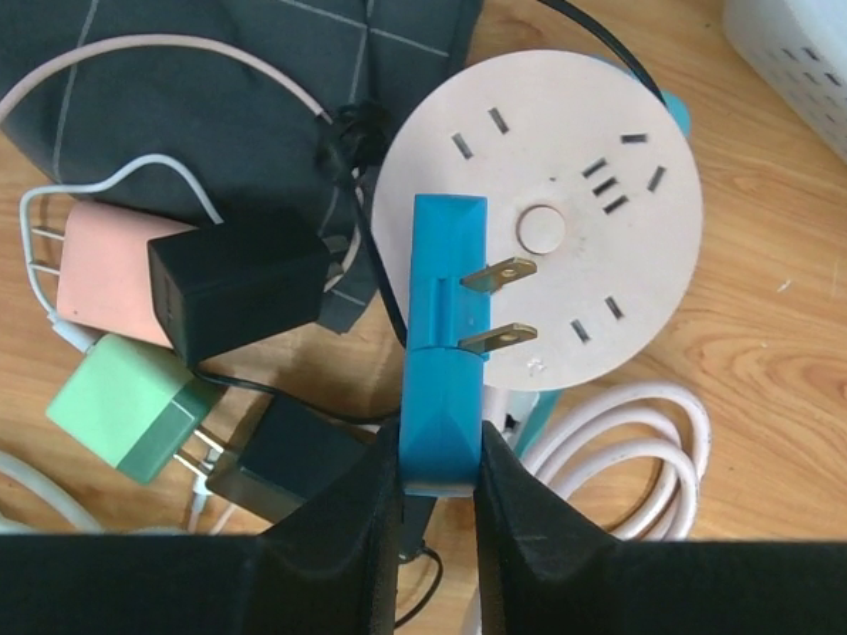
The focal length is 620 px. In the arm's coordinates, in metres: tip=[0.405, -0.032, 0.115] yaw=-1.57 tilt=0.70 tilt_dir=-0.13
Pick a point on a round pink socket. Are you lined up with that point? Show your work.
Round pink socket: pixel (570, 156)
Where the gripper would land if it went straight down: (441, 423)
Gap right in the image ~ 0.040 m
Gap up in the image ~ 0.068 m
Image right, in the arm's axes = (cos(yaw), sin(yaw)) = (cos(-1.57), sin(-1.57)) = (0.001, -1.000)
Image up, in the arm's axes = (-sin(yaw), cos(yaw)) = (1.000, 0.001)
Move = gap right * image right + gap up * image up = 0.040 * (0.001, -1.000) + 0.068 * (1.000, 0.001) = (0.068, -0.040) m
Goal = tip + move = (0.405, -0.032) + (0.068, -0.040) = (0.473, -0.072) m
Distance to move = sqrt(0.068**2 + (-0.040)**2) = 0.079 m
Lined up (within 0.02 m)? 0.079 >= 0.02, so no
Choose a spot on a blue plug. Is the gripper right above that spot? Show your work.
Blue plug: pixel (442, 313)
Where the gripper would land if it went straight down: (441, 423)
Gap right in the image ~ -0.002 m
Gap up in the image ~ 0.029 m
Image right, in the arm's axes = (cos(yaw), sin(yaw)) = (cos(-1.57), sin(-1.57)) = (0.001, -1.000)
Image up, in the arm's axes = (-sin(yaw), cos(yaw)) = (1.000, 0.001)
Move = gap right * image right + gap up * image up = -0.002 * (0.001, -1.000) + 0.029 * (1.000, 0.001) = (0.029, 0.002) m
Goal = tip + move = (0.405, -0.032) + (0.029, 0.002) = (0.434, -0.030) m
Distance to move = sqrt(0.029**2 + 0.002**2) = 0.029 m
Lined up (within 0.02 m)? 0.029 >= 0.02, so no
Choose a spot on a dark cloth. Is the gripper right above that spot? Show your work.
Dark cloth: pixel (186, 85)
Where the gripper would land if it went straight down: (441, 423)
Gap right in the image ~ -0.079 m
Gap up in the image ~ 0.092 m
Image right, in the arm's axes = (cos(yaw), sin(yaw)) = (cos(-1.57), sin(-1.57)) = (0.001, -1.000)
Image up, in the arm's axes = (-sin(yaw), cos(yaw)) = (1.000, 0.001)
Move = gap right * image right + gap up * image up = -0.079 * (0.001, -1.000) + 0.092 * (1.000, 0.001) = (0.092, 0.079) m
Goal = tip + move = (0.405, -0.032) + (0.092, 0.079) = (0.497, 0.047) m
Distance to move = sqrt(0.092**2 + 0.079**2) = 0.121 m
Lined up (within 0.02 m)? 0.121 >= 0.02, so no
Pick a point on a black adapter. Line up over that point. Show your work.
Black adapter: pixel (236, 291)
Where the gripper would land if it went straight down: (441, 423)
Gap right in the image ~ -0.058 m
Gap up in the image ~ 0.027 m
Image right, in the arm's axes = (cos(yaw), sin(yaw)) = (cos(-1.57), sin(-1.57)) = (0.001, -1.000)
Image up, in the arm's axes = (-sin(yaw), cos(yaw)) = (1.000, 0.001)
Move = gap right * image right + gap up * image up = -0.058 * (0.001, -1.000) + 0.027 * (1.000, 0.001) = (0.027, 0.058) m
Goal = tip + move = (0.405, -0.032) + (0.027, 0.058) = (0.432, 0.026) m
Distance to move = sqrt(0.027**2 + 0.058**2) = 0.064 m
Lined up to begin with (within 0.02 m)? 0.064 >= 0.02, so no
